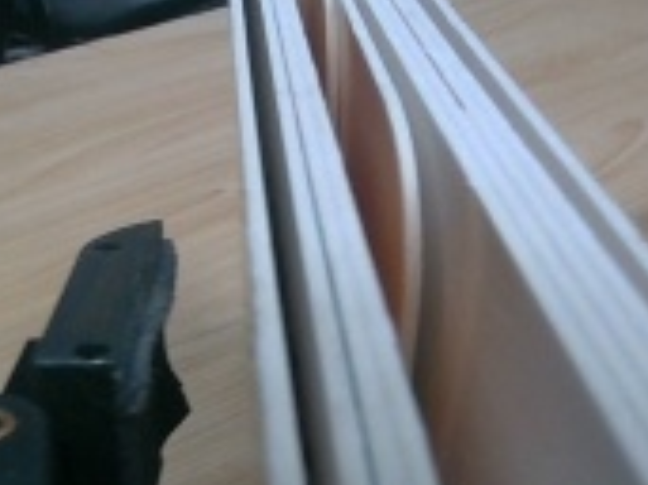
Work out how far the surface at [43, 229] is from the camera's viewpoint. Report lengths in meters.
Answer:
0.288 meters
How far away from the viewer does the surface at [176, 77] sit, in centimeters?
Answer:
40.6 centimeters
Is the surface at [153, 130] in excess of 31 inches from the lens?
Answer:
nope
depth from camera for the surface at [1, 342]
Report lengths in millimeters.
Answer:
234 millimeters
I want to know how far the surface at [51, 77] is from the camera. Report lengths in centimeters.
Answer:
40.9 centimeters
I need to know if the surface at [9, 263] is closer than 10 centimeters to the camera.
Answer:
nope
